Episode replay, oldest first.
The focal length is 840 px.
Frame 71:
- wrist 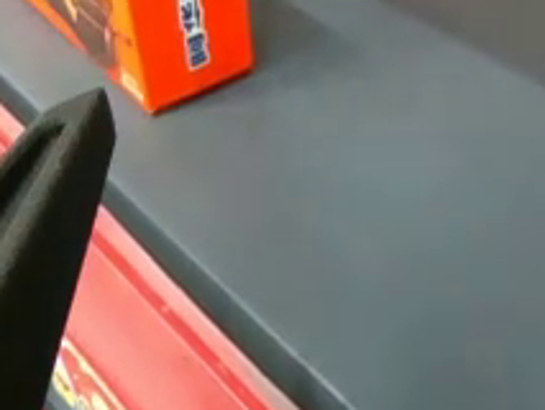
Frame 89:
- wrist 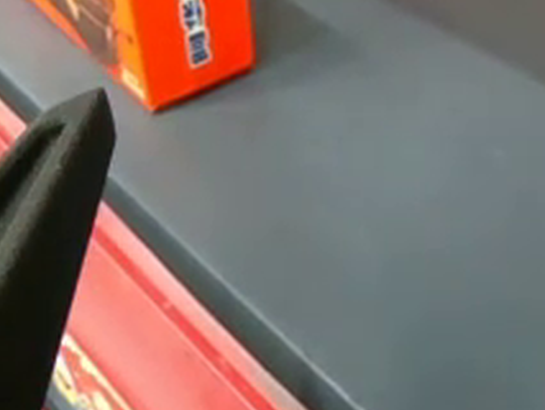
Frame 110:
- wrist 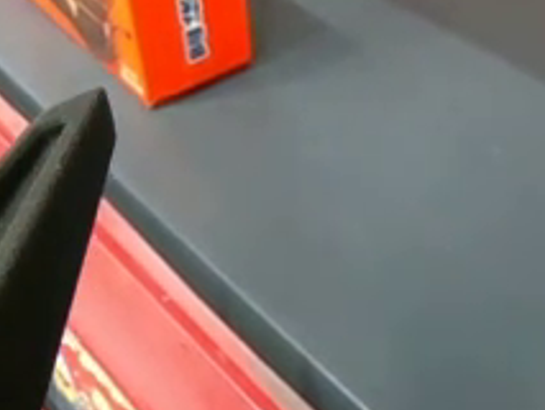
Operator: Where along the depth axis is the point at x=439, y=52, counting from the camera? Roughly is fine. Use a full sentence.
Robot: The distance from the camera to the point at x=439, y=52 comes out to 30 centimeters.
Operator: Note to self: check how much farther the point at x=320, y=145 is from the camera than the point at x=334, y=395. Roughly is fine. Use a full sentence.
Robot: The additional distance from the camera to the point at x=320, y=145, beyond the point at x=334, y=395, is 6 centimeters.
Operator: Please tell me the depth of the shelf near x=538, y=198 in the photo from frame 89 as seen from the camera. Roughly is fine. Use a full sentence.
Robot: The range from the camera to the shelf near x=538, y=198 in the photo from frame 89 is 25 centimeters.
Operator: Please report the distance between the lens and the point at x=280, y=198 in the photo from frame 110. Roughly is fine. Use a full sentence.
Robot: The camera depth at the point at x=280, y=198 in the photo from frame 110 is 25 centimeters.
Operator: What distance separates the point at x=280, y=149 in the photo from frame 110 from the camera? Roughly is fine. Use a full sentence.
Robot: The image puts the point at x=280, y=149 in the photo from frame 110 at a depth of 27 centimeters.
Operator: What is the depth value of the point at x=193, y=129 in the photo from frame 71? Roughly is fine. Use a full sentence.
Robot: Looking through the camera, the point at x=193, y=129 in the photo from frame 71 is about 28 centimeters away.
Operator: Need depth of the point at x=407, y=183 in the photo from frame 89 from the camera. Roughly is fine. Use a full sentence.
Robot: The z-distance from the camera to the point at x=407, y=183 in the photo from frame 89 is 26 centimeters.
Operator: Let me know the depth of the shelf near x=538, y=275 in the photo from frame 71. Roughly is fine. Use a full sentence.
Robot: The camera is separated from the shelf near x=538, y=275 in the photo from frame 71 by 23 centimeters.
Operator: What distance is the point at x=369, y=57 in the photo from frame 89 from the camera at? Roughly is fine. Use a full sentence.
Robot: From where the picture was taken, the point at x=369, y=57 in the photo from frame 89 is about 30 centimeters away.
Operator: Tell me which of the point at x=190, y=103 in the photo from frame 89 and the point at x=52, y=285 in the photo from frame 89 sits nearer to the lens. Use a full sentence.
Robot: For the point at x=190, y=103 in the photo from frame 89 versus the point at x=52, y=285 in the photo from frame 89, closer to the camera is the point at x=52, y=285 in the photo from frame 89.
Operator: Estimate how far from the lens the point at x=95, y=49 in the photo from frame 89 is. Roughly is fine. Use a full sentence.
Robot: The distance between the lens and the point at x=95, y=49 in the photo from frame 89 is 31 centimeters.
